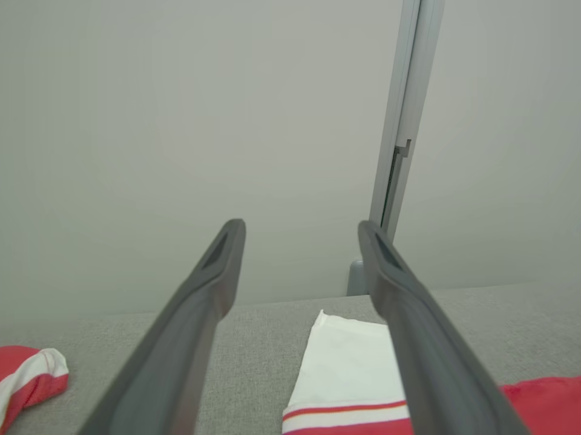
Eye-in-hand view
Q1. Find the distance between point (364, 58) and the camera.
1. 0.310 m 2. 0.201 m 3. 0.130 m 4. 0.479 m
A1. 4

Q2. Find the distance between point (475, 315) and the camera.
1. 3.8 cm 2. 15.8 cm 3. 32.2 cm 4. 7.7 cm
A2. 3

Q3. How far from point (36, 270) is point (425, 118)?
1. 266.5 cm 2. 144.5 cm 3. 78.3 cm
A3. 3

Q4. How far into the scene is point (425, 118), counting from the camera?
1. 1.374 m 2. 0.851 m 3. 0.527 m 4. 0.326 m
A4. 3

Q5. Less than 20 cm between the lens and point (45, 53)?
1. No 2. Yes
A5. 1

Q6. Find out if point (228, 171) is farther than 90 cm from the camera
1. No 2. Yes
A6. 1

